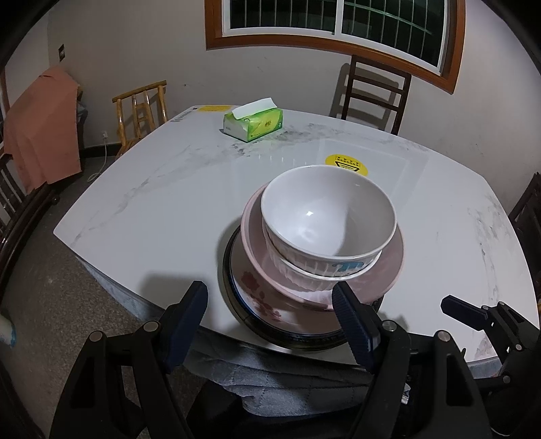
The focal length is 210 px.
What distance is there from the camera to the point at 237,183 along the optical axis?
0.371m

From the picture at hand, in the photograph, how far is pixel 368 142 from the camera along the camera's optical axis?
0.519 metres

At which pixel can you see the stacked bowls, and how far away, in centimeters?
[328,216], 21.2 centimeters

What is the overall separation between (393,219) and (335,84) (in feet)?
3.865

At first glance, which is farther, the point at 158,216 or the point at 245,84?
the point at 245,84

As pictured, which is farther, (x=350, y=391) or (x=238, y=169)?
(x=238, y=169)

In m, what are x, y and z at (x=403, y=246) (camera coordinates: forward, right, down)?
(0.162, 0.123, 0.016)

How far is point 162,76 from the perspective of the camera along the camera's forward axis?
3.371ft

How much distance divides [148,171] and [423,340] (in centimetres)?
51.9

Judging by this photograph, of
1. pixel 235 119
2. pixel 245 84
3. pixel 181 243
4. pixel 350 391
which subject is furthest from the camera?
pixel 245 84

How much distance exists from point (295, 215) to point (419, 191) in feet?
1.224

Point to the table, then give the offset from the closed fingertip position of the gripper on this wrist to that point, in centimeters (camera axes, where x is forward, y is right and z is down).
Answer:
(169, 189), offset (23.0, -19.1, -11.1)

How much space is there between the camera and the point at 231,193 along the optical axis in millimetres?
352

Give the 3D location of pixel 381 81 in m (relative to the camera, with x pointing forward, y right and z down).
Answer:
(0.835, 0.642, -0.845)

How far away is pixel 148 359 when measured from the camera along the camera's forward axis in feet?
0.175

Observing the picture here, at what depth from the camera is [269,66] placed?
3.067ft

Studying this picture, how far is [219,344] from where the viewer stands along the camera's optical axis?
226mm

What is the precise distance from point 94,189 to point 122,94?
1130 millimetres

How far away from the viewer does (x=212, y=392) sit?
256 millimetres
